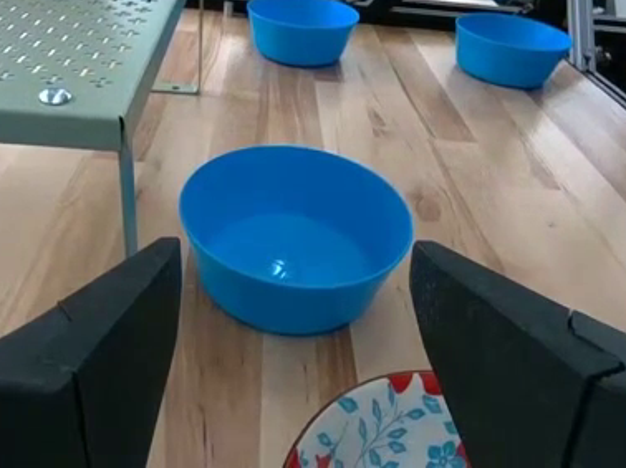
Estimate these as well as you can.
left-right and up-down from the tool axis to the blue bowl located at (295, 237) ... right by 1.2 centimetres and down by 9.1 centimetres
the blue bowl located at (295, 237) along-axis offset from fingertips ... 19.7 centimetres
